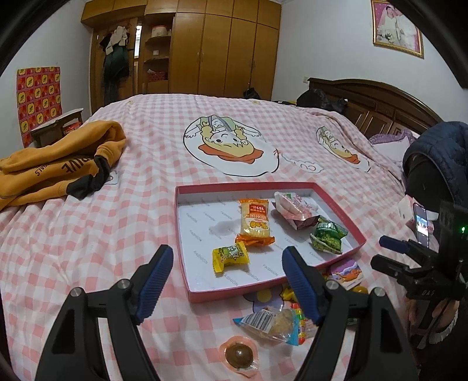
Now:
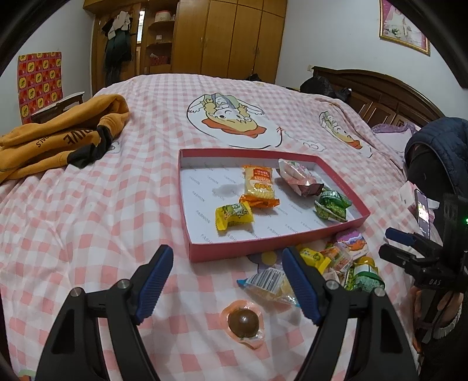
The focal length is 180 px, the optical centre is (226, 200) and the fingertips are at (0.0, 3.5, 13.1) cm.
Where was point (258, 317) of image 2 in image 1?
[252, 351]
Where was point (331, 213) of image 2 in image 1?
[326, 246]
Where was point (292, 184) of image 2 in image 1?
[287, 218]
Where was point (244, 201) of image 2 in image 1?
[240, 241]
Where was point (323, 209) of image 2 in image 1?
[318, 242]
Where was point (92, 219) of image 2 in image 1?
[95, 261]
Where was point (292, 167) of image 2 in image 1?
[287, 200]
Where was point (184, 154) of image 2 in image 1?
[180, 190]
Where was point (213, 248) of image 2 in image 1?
[211, 294]
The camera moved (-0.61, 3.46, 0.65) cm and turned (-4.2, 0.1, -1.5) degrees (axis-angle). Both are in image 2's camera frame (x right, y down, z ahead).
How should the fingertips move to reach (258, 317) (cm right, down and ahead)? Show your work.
In image 1: (252, 351)
Lens distortion: too large to triangulate
Estimated depth: about 13.1 cm
Right of the camera: about 2.8 cm
Down from the camera: about 10.2 cm
Offset = (right, down, depth) - fingertips = (2.8, 10.2, 13.1) - (0.0, 3.5, 13.1) = (2.8, 6.7, 0.0) cm
Would the fingertips close on that exact spot? no
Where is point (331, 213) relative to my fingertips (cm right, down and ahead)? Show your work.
In image 1: (326, 246)
Lens distortion: too large to triangulate
Estimated depth: about 22.3 cm
Right of the camera: about 14.9 cm
Down from the camera: about 1.9 cm
Offset = (right, down, depth) - fingertips = (14.9, 1.9, 22.3) - (0.0, 3.5, 13.1) = (14.9, -1.6, 9.2) cm
Would the fingertips close on that exact spot? no
